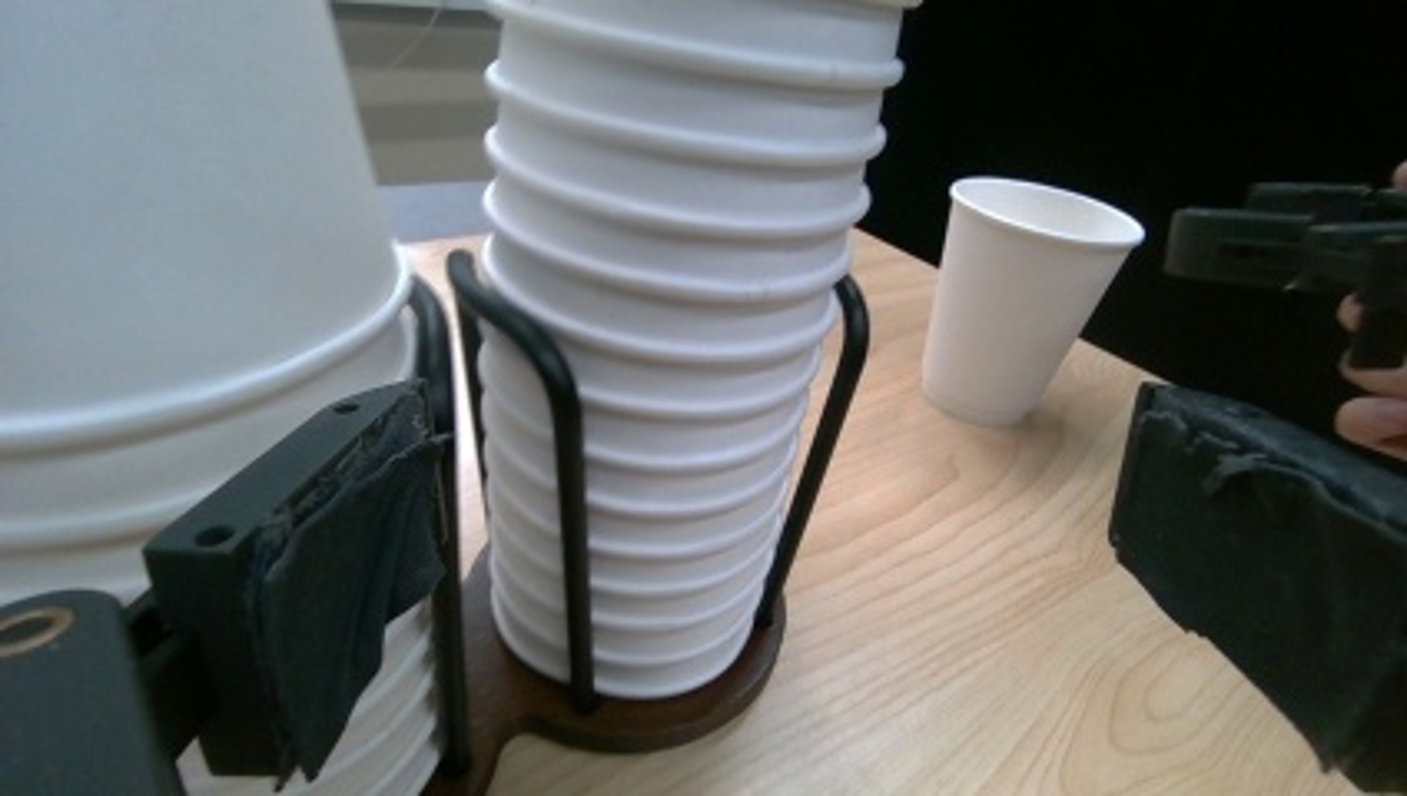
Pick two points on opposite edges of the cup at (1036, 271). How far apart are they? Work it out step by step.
Actual span: about 12.6 cm
Opposite edges: (1012, 422), (1051, 187)
Apparent span = sqrt((1051 - 1012)^2 + (422 - 187)^2) = 238 px
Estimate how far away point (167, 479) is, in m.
0.098
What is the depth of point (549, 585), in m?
0.190
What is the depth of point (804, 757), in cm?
21.2
